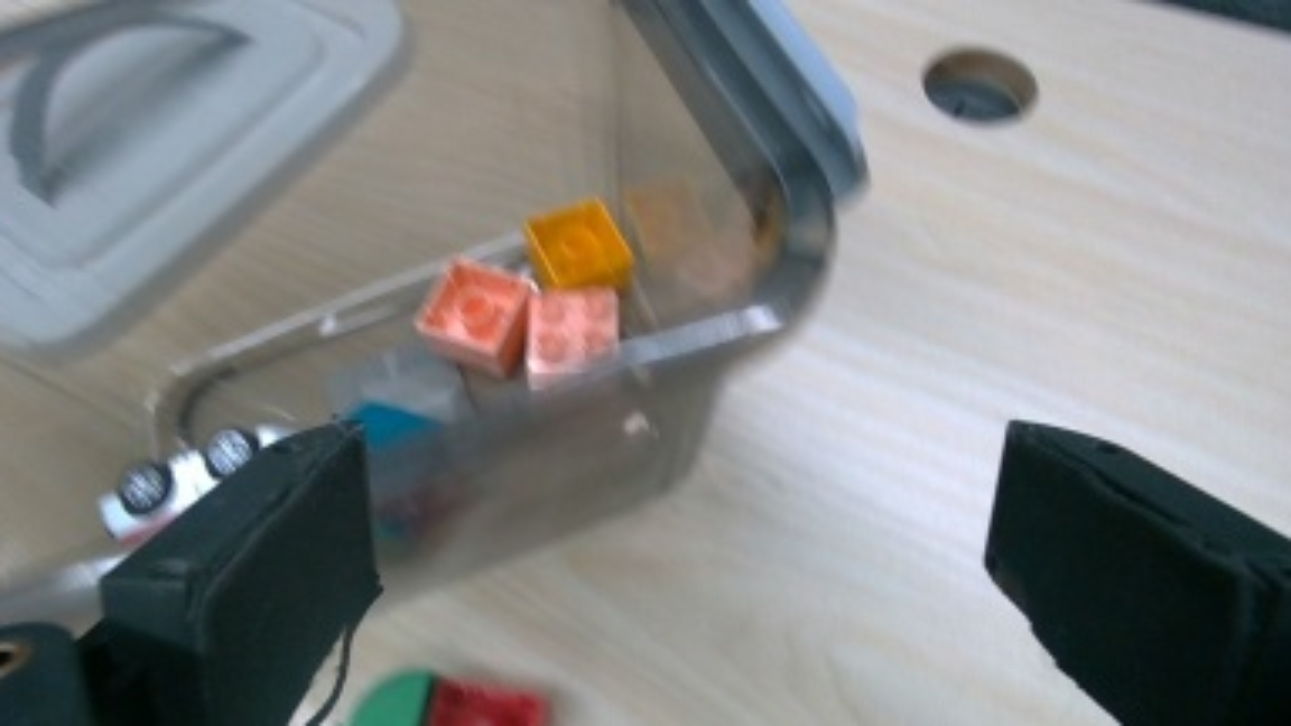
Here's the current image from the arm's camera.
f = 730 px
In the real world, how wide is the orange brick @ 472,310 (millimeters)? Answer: About 35mm.
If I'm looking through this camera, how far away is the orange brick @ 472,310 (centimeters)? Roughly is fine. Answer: About 26cm.
